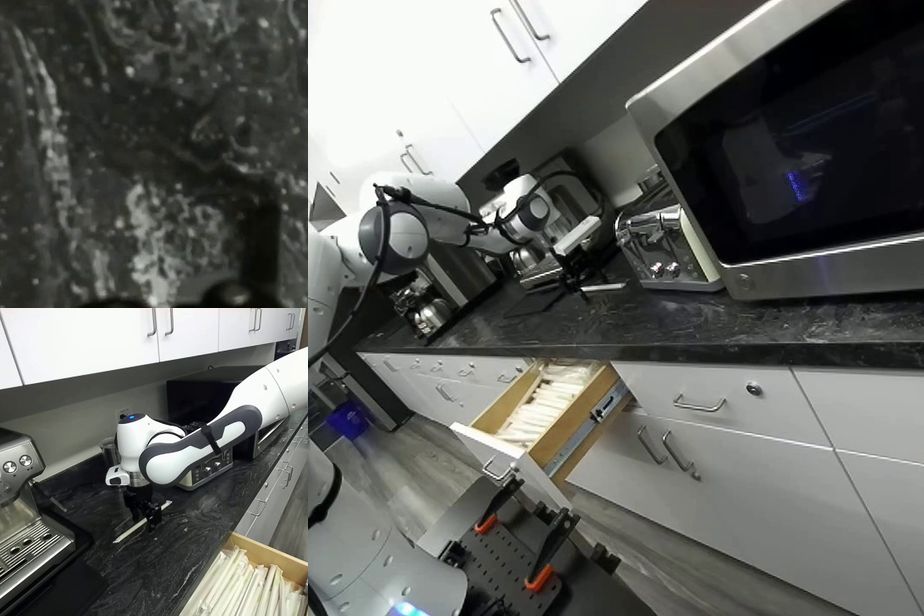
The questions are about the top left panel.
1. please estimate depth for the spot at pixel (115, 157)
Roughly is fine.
7 in
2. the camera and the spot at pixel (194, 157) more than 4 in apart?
yes
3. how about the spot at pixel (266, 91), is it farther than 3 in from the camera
yes
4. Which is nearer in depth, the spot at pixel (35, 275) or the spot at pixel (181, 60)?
the spot at pixel (181, 60)
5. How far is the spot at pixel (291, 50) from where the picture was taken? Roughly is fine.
6 in
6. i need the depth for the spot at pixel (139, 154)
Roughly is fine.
7 in
